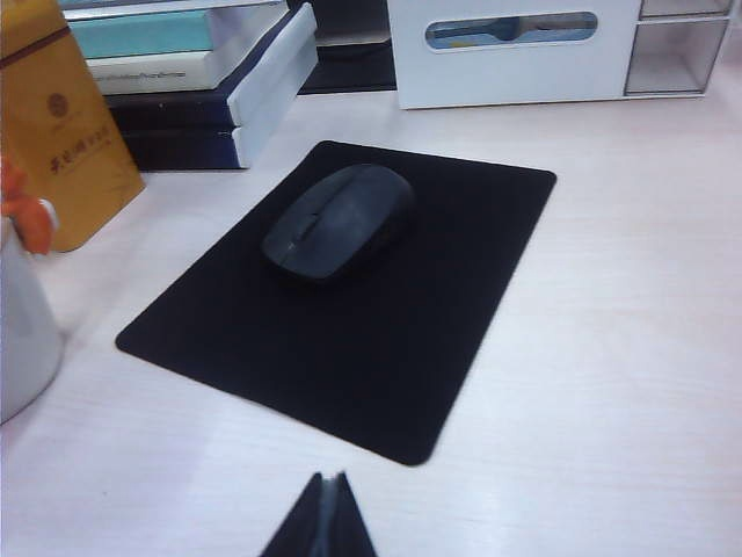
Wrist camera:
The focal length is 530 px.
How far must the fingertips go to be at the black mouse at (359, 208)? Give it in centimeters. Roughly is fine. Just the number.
21

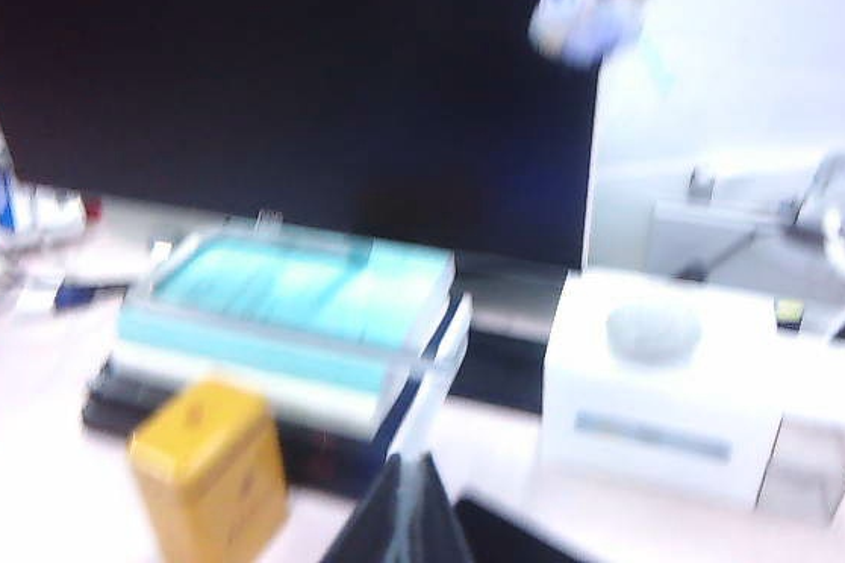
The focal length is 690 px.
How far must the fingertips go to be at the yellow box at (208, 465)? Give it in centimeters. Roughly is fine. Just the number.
40

